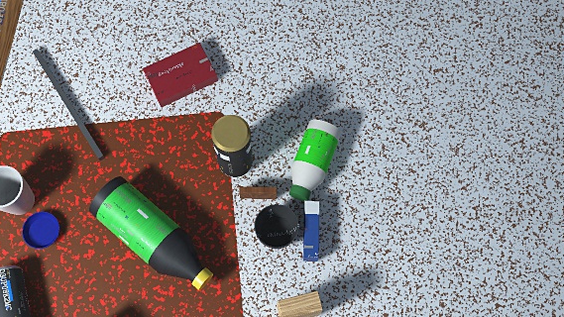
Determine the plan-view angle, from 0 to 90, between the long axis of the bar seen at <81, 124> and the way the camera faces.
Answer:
36°
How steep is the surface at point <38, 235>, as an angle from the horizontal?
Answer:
0°
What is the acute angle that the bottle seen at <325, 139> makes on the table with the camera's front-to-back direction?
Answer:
18°
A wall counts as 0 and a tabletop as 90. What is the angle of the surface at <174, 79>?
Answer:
90°
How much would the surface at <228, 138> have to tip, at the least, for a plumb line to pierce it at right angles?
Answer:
0°
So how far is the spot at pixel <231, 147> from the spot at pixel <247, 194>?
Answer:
5 in
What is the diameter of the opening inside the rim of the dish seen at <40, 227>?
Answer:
2 in
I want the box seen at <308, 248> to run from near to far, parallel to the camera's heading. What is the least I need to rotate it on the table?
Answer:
1°
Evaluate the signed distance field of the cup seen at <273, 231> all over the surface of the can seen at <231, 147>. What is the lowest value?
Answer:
3 in
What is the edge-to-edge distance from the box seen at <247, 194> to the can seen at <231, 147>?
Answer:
1 in
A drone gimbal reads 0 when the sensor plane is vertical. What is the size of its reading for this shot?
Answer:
73°
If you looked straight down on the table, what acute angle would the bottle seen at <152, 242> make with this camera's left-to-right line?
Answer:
40°
